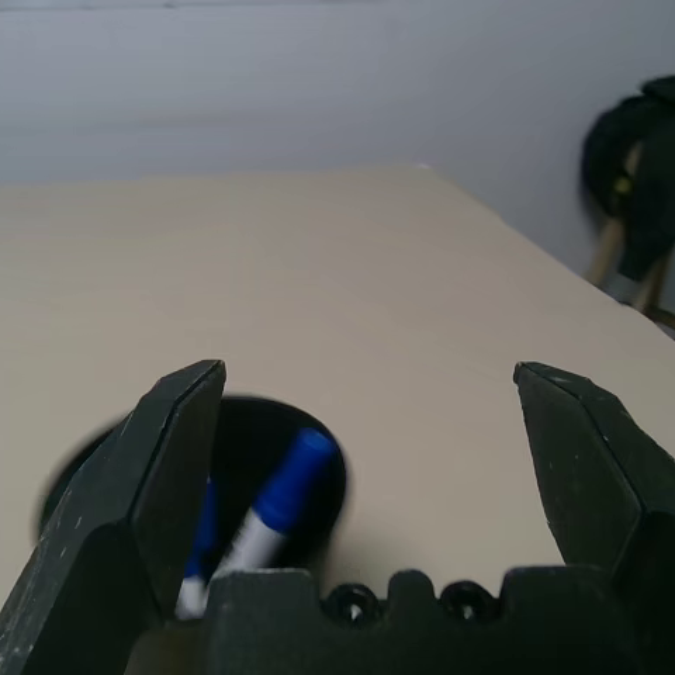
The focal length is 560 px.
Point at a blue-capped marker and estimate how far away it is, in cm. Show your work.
Position in the image: (277, 509)
Opposite edges: (258, 498), (295, 521)
Span in pixels = √((295 - 258)² + (521 - 498)²) = 44 px
True span ≈ 1.3 cm
Depth = focal length · true span / span in pixels = 560 · 1.3 / 44 = 16.5 cm
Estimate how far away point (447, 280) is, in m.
0.564
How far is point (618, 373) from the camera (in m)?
0.410
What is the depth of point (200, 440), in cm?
10.8
